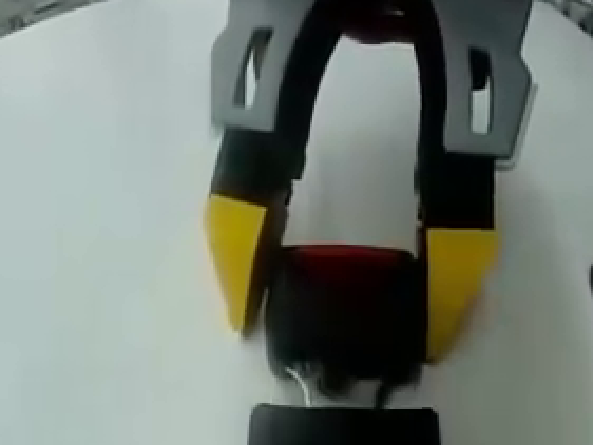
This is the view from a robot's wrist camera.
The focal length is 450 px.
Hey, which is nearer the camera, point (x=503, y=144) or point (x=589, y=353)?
Point (x=503, y=144).
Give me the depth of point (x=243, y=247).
5.7 in.
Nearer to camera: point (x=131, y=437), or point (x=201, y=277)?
Point (x=131, y=437).
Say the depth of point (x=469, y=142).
4.9 in.
